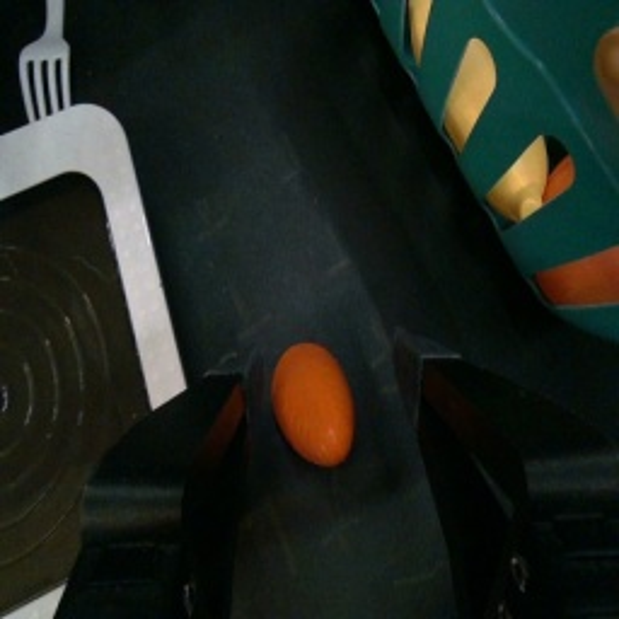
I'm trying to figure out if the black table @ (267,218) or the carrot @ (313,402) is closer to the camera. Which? The carrot, by the look of it.
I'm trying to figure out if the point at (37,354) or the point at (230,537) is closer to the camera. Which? The point at (230,537), by the look of it.
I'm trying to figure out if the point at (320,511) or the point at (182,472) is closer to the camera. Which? The point at (182,472), by the look of it.
